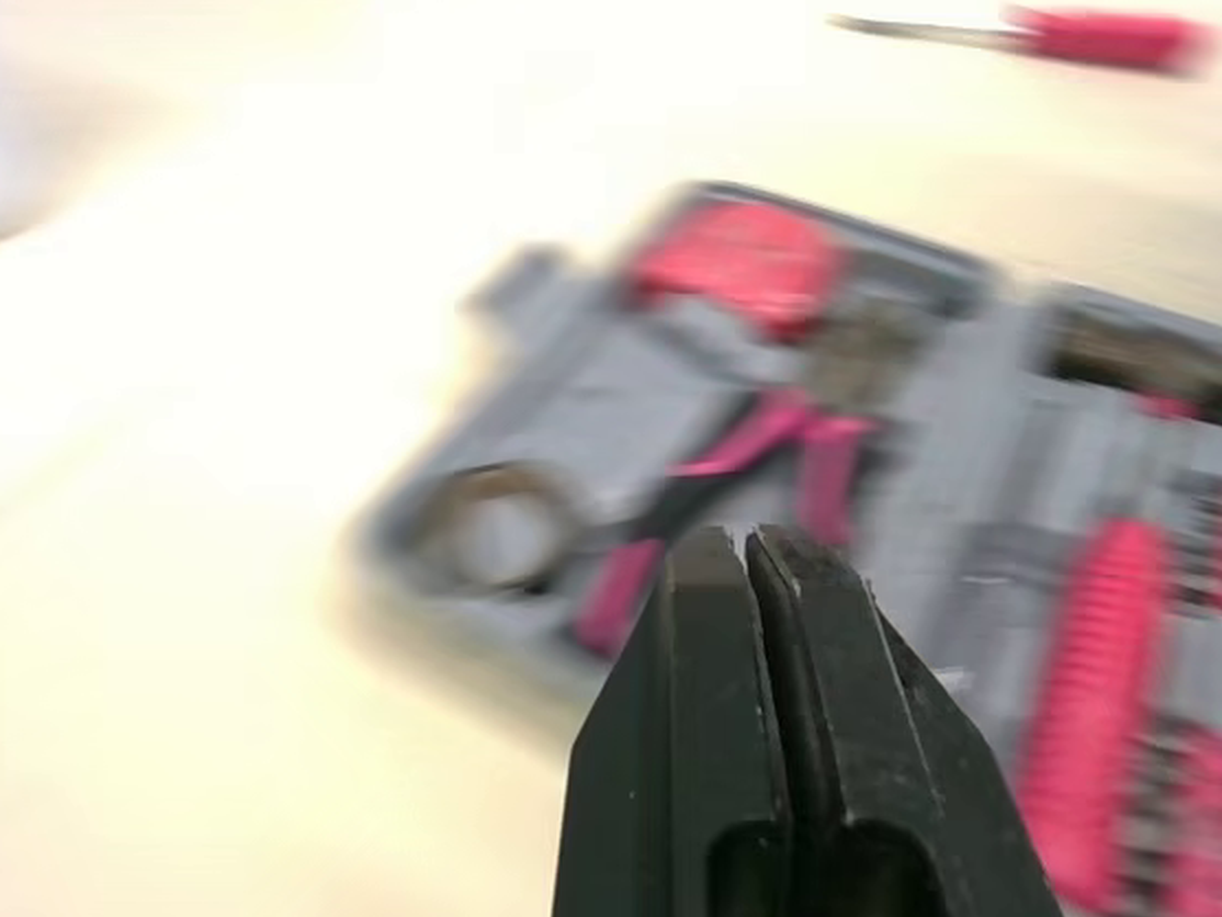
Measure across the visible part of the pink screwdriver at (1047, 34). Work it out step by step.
Real size ≈ 19.2 cm
Edge pixels: (839, 18), (1208, 47)
Size in the image = sqrt((1208 - 839)^2 + (47 - 18)^2) = 370 px
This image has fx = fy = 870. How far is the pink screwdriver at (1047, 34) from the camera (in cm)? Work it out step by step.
Depth = focal length * real size / size in the image = 870 * 19.2 / 370 = 45.1 cm
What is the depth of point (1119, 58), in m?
0.43
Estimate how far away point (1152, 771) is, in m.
0.18
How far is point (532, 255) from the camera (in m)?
0.27
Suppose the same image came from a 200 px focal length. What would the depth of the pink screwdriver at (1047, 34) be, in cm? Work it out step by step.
Depth = focal length * real size / size in the image = 200 * 19.2 / 370 = 10.4 cm
